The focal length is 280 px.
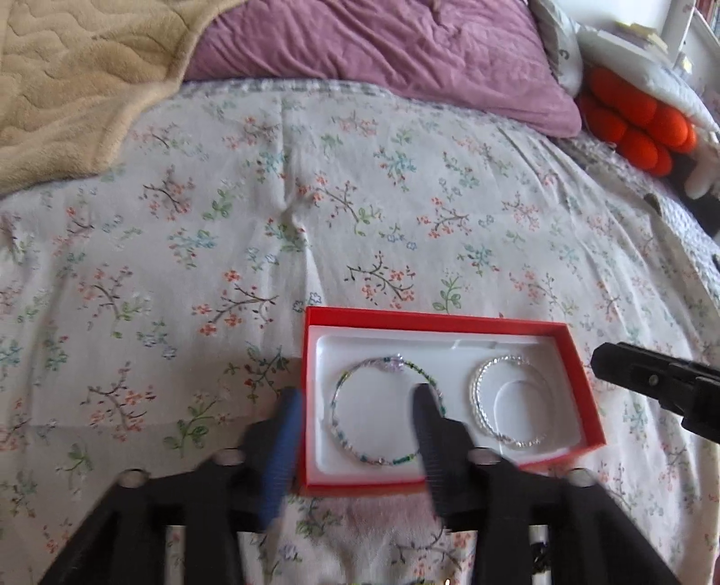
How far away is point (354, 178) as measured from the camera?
30.6 cm

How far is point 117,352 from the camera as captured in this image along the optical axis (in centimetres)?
18.1

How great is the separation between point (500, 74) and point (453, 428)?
2.199ft

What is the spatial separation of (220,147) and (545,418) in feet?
1.208

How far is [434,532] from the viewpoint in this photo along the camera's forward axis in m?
0.155

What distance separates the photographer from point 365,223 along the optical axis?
11.43 inches

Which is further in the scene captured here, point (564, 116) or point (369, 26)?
point (564, 116)

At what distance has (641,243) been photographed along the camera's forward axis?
0.368 metres

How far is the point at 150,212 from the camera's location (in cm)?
26.0

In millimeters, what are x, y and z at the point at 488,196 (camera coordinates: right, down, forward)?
(146, -121, 343)

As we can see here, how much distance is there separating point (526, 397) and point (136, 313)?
0.911 ft

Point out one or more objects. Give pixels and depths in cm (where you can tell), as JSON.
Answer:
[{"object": "beaded green-blue bracelet", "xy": [347, 437]}, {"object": "silver sparkly bracelet", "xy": [477, 405]}, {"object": "orange cushion", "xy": [640, 121]}, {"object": "red box", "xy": [311, 387], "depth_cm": 15.9}]

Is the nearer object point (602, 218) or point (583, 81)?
point (602, 218)

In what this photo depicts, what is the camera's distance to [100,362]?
173 mm

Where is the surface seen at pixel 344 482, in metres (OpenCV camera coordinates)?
(-0.007, 0.077, 0.126)

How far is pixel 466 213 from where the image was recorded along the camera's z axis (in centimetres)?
32.4

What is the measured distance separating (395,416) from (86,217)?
0.344 meters

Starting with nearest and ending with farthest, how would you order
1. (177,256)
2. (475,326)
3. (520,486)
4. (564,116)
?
1. (520,486)
2. (475,326)
3. (177,256)
4. (564,116)
